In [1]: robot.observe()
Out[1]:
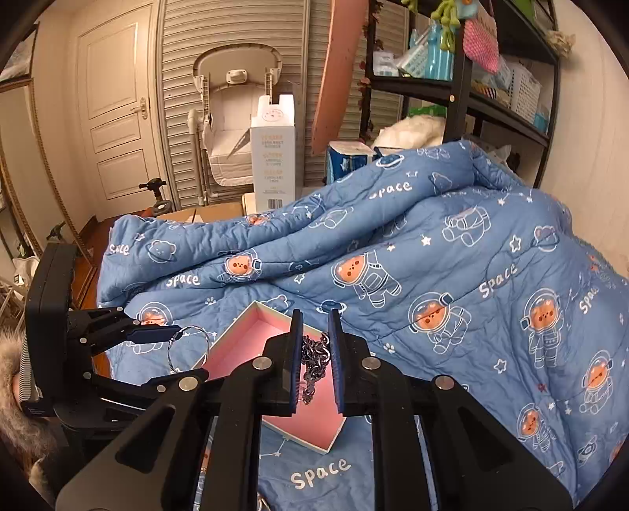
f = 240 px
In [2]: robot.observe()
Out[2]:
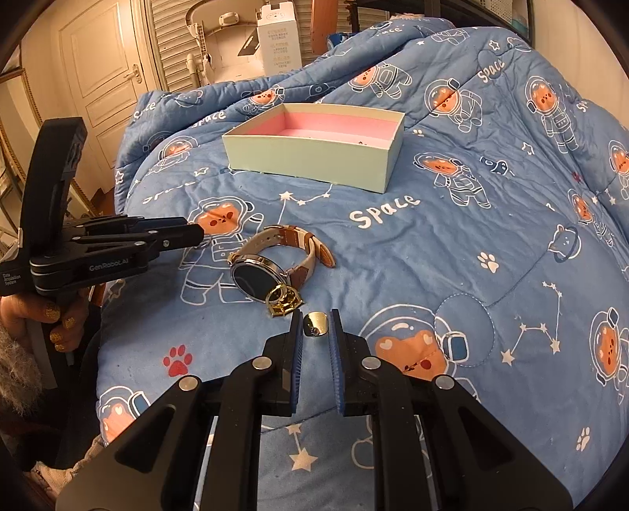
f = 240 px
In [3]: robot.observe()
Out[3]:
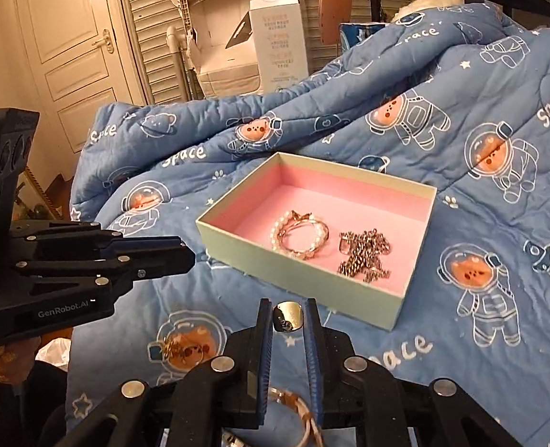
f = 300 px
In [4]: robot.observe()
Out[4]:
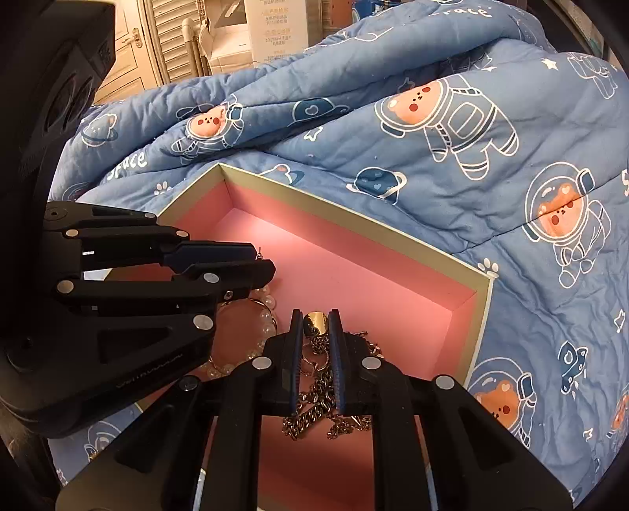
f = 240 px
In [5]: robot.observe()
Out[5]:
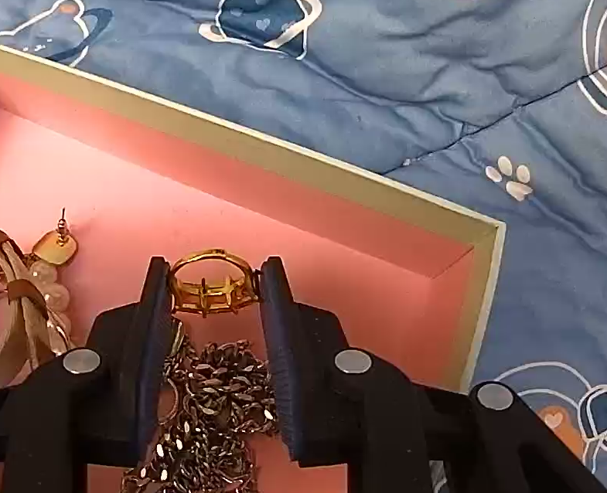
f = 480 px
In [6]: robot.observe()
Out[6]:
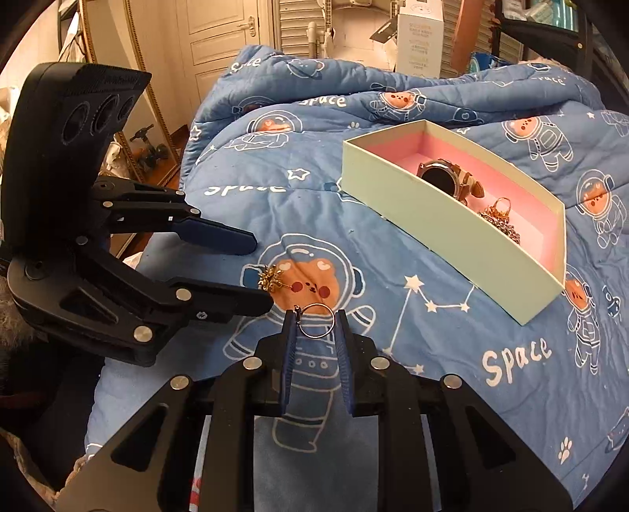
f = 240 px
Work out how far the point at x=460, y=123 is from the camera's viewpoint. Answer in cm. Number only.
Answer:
28.1
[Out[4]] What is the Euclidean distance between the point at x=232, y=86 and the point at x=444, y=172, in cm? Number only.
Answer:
23.3
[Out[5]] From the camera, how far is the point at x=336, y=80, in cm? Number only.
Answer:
18.3
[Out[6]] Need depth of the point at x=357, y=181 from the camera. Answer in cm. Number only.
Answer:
19.6
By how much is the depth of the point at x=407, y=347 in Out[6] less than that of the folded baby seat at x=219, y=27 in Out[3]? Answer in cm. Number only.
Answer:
106.6
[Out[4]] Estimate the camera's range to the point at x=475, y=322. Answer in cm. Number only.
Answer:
9.9
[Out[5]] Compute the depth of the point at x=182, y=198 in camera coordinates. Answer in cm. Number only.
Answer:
16.0
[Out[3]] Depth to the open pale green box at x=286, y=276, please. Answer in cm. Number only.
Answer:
24.5
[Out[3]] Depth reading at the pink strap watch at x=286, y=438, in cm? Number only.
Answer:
16.1
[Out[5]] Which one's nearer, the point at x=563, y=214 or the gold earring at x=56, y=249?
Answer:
gold earring at x=56, y=249
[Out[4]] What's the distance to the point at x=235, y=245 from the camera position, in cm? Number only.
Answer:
13.5
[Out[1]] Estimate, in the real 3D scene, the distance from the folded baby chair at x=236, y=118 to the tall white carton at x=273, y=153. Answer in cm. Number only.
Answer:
86.0
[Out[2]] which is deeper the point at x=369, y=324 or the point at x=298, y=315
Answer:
point at x=369, y=324
